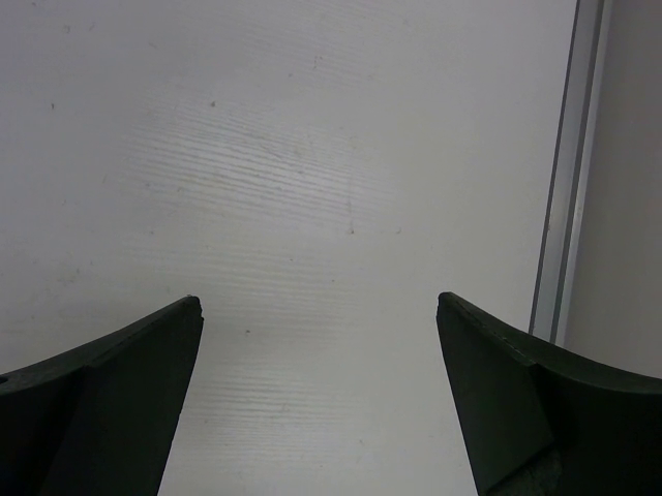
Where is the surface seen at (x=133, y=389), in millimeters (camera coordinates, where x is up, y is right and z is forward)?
(-34, -48, 99)

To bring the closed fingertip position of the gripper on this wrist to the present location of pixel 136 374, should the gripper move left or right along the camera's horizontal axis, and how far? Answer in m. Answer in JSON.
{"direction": "left", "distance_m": 0.043}

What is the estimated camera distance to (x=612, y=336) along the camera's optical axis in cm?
36.6

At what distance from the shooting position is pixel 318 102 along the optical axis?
27.7cm

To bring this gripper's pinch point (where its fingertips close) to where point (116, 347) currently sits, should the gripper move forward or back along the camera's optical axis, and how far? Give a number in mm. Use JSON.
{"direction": "back", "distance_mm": 54}

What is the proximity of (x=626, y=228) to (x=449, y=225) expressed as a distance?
0.603 feet

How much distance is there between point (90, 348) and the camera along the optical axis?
0.311ft

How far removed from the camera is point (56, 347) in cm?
23.1

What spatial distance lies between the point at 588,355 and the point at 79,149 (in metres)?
0.45

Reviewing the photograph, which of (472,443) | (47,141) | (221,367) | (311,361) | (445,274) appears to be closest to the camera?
(472,443)

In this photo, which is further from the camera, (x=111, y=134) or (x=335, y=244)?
(x=335, y=244)

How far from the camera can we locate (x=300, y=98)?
0.27m

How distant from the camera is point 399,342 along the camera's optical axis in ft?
1.01

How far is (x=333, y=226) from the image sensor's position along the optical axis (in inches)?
11.23

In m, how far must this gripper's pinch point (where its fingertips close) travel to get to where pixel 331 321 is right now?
0.14

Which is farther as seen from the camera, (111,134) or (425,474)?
(425,474)

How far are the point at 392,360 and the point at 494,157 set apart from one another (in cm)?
18.1

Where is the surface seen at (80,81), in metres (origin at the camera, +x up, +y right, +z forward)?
(0.096, -0.143, 0.228)

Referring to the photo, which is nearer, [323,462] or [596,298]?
[323,462]

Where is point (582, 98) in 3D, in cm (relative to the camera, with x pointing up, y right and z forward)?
(13.9, 22.8, 36.9)

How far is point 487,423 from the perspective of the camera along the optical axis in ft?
0.33

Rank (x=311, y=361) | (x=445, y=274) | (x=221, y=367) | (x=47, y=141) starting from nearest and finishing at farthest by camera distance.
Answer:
(x=47, y=141), (x=221, y=367), (x=311, y=361), (x=445, y=274)

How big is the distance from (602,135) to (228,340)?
390mm

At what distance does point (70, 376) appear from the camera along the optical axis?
7.8 centimetres

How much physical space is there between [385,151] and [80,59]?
0.20m

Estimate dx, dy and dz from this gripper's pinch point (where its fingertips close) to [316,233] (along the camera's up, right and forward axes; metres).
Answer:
(0.031, -0.007, 0.132)

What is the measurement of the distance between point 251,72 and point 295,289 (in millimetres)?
144
